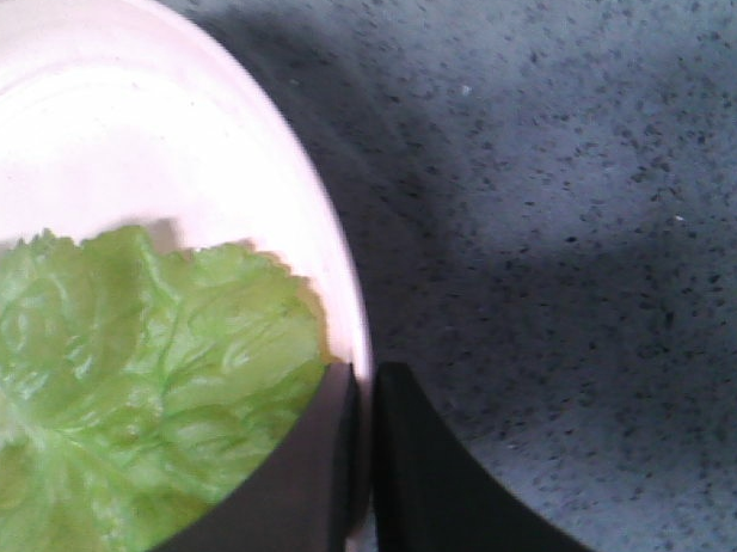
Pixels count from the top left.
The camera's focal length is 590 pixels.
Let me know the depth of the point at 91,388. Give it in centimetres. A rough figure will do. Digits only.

16

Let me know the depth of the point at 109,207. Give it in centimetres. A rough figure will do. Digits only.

18

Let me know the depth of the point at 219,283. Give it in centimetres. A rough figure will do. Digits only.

16

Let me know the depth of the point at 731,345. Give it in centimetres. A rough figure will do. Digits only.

17

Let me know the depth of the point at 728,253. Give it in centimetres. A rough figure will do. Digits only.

17

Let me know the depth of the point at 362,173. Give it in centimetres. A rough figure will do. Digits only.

19

